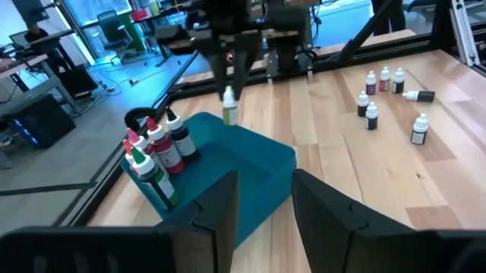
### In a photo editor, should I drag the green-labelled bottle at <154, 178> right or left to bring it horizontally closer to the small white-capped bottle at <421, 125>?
Right.

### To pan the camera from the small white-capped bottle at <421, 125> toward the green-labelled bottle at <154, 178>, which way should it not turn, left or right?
Right.

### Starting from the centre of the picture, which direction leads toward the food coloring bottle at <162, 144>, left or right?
Left.

